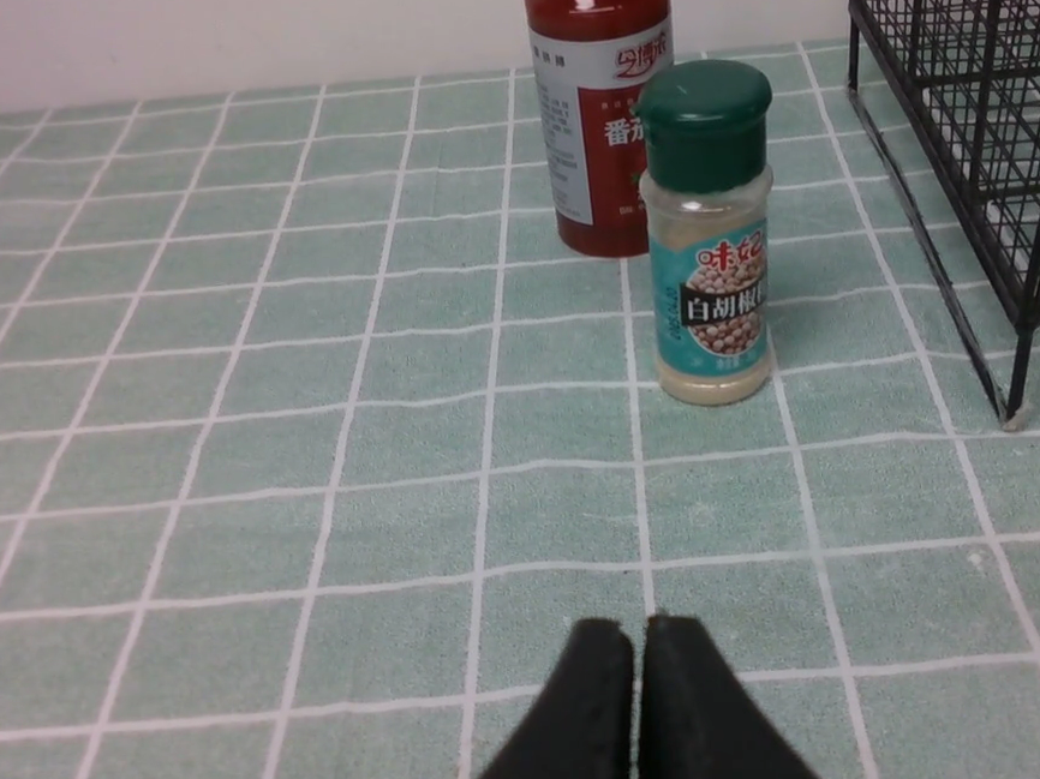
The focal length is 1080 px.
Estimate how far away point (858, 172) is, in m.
0.457
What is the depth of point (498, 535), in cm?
31.8
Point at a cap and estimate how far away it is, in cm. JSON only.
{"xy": [700, 109], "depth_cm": 29.1}
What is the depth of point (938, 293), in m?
0.392
